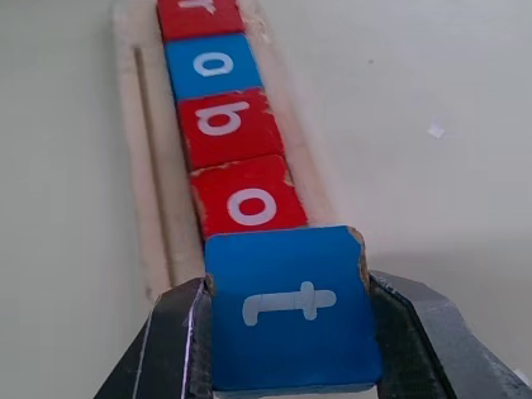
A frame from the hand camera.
If the red tile seen at column 207, row 10 and the blue block seen at column 293, row 316 traded places, would the blue block seen at column 293, row 316 end up to the right or left of the red tile seen at column 207, row 10? -> left
Switching this landscape shot to portrait by rotating it 90 degrees to the left, is the blue block seen at column 293, row 316 above or below the red tile seen at column 207, row 10? -> above
Scanning this photo from bottom to top, which do you reach first, the blue block seen at column 293, row 316 or the red tile seen at column 207, row 10? -> the blue block
Would the lens need a shorter focus distance for the red tile seen at column 207, row 10 than for the blue block seen at column 293, row 316? -> no
